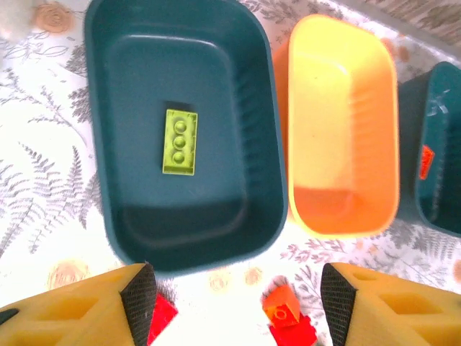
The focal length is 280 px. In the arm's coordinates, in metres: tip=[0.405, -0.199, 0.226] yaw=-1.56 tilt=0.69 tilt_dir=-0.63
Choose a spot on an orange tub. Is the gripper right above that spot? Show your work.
Orange tub: pixel (338, 144)
Where the gripper would land: (145, 225)
Gap right in the image ~ 0.256 m
Gap up in the image ~ 0.097 m
Image right, in the arm's axes = (cos(yaw), sin(yaw)) = (cos(-1.56), sin(-1.56)) = (0.011, -1.000)
Image up, in the arm's axes = (-sin(yaw), cos(yaw)) = (1.000, 0.011)
Move = gap right * image right + gap up * image up = 0.256 * (0.011, -1.000) + 0.097 * (1.000, 0.011) = (0.100, -0.255) m
Target = tip + move = (0.405, -0.199) + (0.100, -0.255) = (0.505, -0.454) m
Length of the move = sqrt(0.100**2 + (-0.255)**2) = 0.274 m
Lined up (within 0.02 m)? 0.274 >= 0.02, so no
